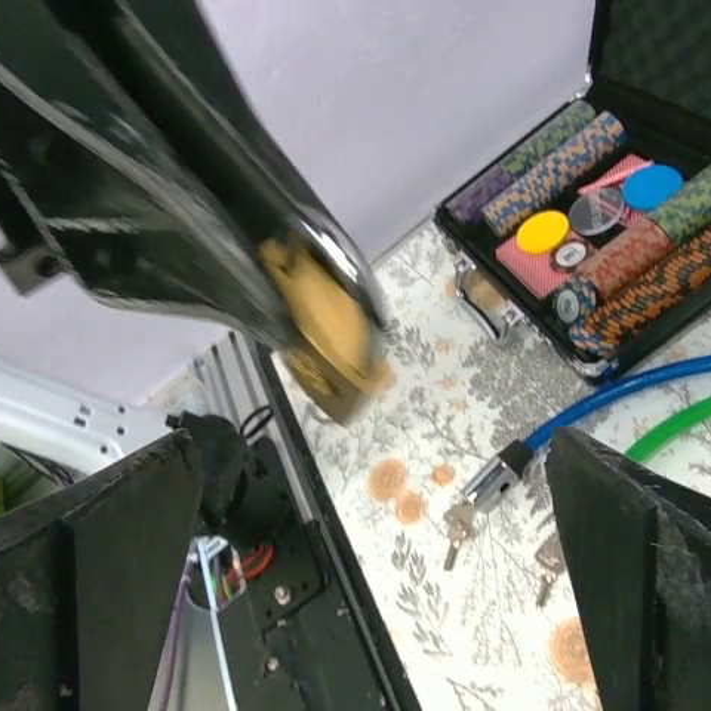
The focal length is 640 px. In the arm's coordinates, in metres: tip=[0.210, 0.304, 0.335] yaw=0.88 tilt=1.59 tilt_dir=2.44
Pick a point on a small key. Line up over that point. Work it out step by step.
Small key: pixel (459, 517)
Where the gripper would land: (372, 441)
Offset right in the picture: about -0.120 m (measured parallel to the ground, though from here the point appears right of the landing spot)
Offset up in the picture: about 0.154 m (measured parallel to the ground, though from here the point appears below the landing spot)
Picture right, in the arm's axes = (cos(yaw), sin(yaw)) = (cos(0.88), sin(0.88)) = (0.637, 0.771)
Picture up, in the arm's axes = (-sin(yaw), cos(yaw)) = (-0.771, 0.637)
Move = offset right * picture right + offset up * picture up = -0.120 * (0.637, 0.771) + 0.154 * (-0.771, 0.637) = (-0.195, 0.006) m
New position = tip + move = (0.210, 0.304) + (-0.195, 0.006) = (0.015, 0.310) m
Length of the move = sqrt((-0.195)^2 + 0.006^2) = 0.195 m
Lined up to begin with (within 0.02 m)? 0.195 >= 0.02, so no
